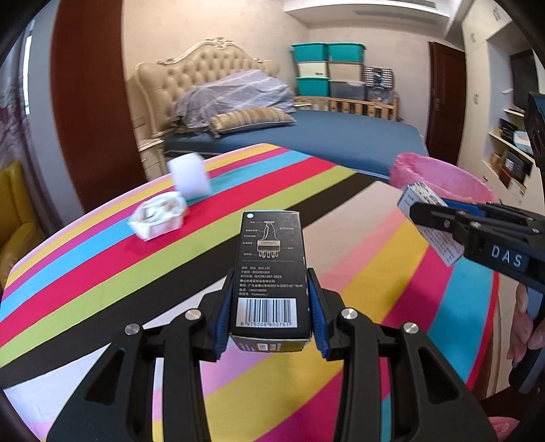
Depth-wise, the black box seen at [268, 268] or the striped worktop seen at [102, 272]: which comes first?
That would be the black box.
Compare the depth of the point at [335, 192] and the point at [258, 134]. Which is farther?
It would be the point at [258, 134].
quick check: the point at [332, 78] or the point at [404, 283] closer to cam?
It looks like the point at [404, 283] is nearer.
Which is closer to the camera if you compare the point at [403, 168] and the point at [279, 51]?
The point at [403, 168], by the look of it.
